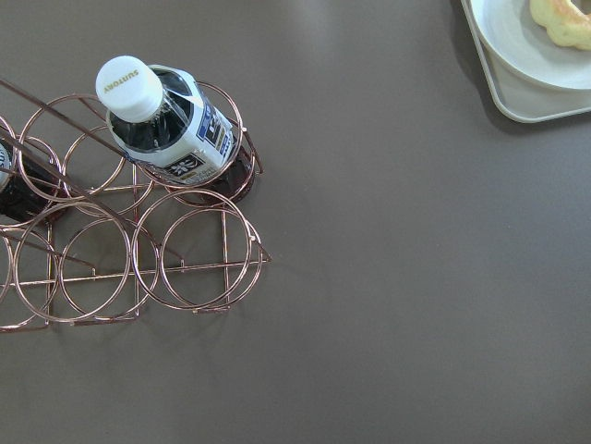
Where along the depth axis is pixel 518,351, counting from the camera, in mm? Roughly 388 mm.
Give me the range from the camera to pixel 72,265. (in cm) 43.0 cm, roughly.
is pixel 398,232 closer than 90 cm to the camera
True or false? True.
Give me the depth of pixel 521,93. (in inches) Its depth is about 17.0 in.
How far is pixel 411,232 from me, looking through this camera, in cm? Close to 41.5 cm.
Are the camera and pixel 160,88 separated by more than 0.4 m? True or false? False.
